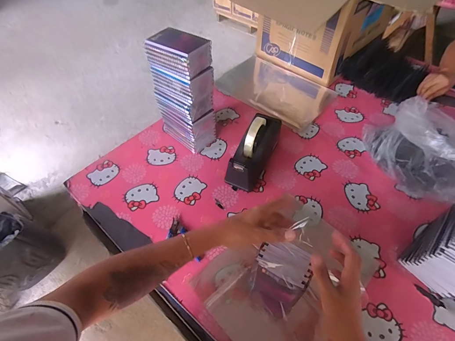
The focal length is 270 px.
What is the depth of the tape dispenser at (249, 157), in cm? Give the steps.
Edge pixels: (272, 117), (234, 189)
True size ≈ 21.1 cm
Size in the image = sqrt((272 - 234)^2 + (189 - 117)^2) = 81 px
Distance from the camera = focal length * true size / size in the image = 270 * 21.1 / 81 = 70.3 cm
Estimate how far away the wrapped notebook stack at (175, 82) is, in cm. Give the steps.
Edge pixels: (183, 31), (192, 152)
True size ≈ 32.2 cm
Size in the image = sqrt((192 - 183)^2 + (152 - 31)^2) = 121 px
Distance from the camera = focal length * true size / size in the image = 270 * 32.2 / 121 = 71.9 cm
